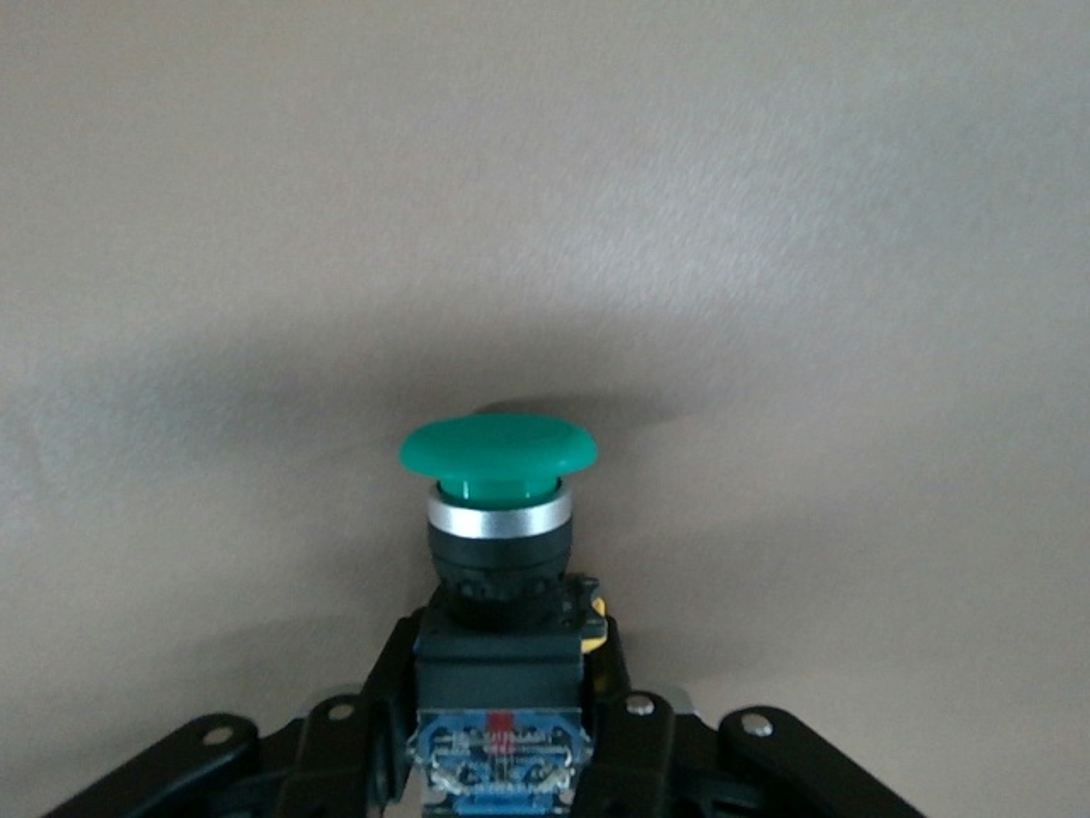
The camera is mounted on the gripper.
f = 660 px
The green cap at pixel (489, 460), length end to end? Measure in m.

0.038 m

